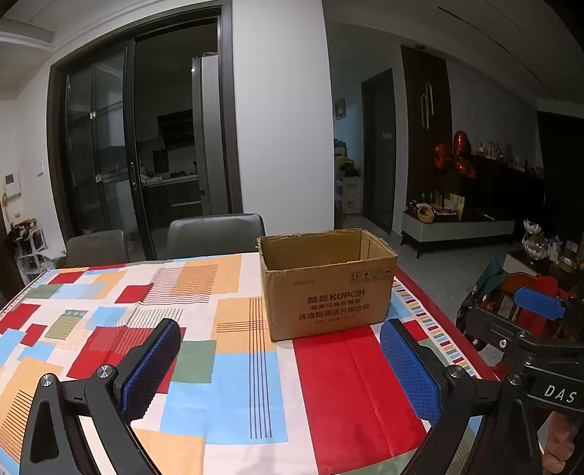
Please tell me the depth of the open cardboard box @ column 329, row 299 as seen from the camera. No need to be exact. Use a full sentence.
Relative to the camera, the open cardboard box @ column 329, row 299 sits at a depth of 0.4 m.
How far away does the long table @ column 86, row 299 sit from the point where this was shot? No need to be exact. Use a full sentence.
Along the camera's viewing axis, the long table @ column 86, row 299 is 0.5 m out.
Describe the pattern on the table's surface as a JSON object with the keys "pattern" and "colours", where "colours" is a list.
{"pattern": "patchwork of rectangles, some striped", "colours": ["red", "light blue", "orange", "green", "white"]}
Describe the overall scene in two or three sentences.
A cardboard box sits on a table with a colourful patchwork-like covering, and dark chair backs show behind it. Black and blue gripper parts reach in from the lower edges. Beyond the table is an indoor space with white walls, tall dark-framed glass doors and a cluttered area on the right.
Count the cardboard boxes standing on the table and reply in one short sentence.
There is one cardboard box on the table.
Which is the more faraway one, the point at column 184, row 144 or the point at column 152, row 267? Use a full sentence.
Comparing the point at column 184, row 144 with the point at column 152, row 267, the object at greater depth is the point at column 184, row 144.
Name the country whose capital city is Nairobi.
Kenya
